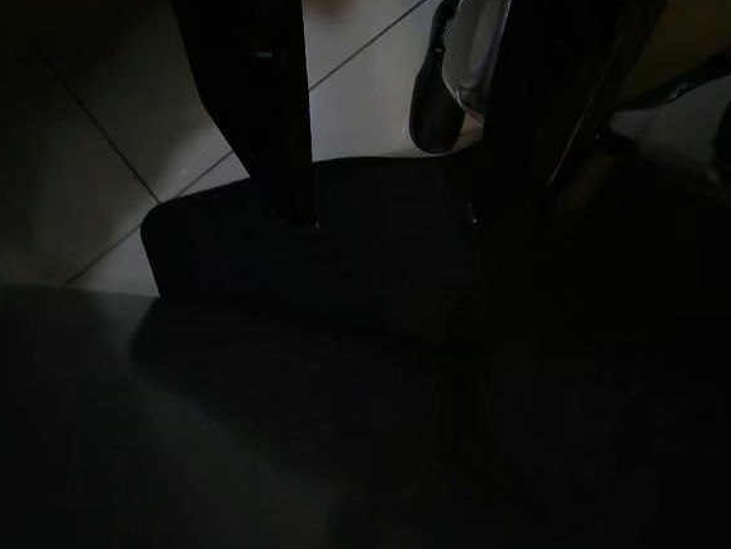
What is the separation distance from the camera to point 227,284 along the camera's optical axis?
2.128 ft

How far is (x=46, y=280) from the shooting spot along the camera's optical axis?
2.070ft

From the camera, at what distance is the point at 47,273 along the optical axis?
2.069 feet

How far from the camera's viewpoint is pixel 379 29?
601 millimetres

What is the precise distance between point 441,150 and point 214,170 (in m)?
0.29

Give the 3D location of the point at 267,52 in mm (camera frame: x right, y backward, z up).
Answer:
(-13, -68, 30)

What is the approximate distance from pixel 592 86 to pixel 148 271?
2.145ft

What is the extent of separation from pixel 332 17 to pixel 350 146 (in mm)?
152

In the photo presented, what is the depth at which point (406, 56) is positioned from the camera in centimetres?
60.7

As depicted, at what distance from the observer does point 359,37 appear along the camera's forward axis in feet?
1.97

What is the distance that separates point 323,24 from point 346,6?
0.03 meters

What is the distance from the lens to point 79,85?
60.3cm

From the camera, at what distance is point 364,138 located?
0.62 m

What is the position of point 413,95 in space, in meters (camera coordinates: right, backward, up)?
(0.059, -0.616, 0.218)

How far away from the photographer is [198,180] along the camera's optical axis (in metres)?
0.63

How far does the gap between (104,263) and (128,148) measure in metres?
0.15

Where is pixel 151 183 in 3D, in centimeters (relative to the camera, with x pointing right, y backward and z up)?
(-27.0, -62.4, 11.5)

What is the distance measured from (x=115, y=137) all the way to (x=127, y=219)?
0.10 metres
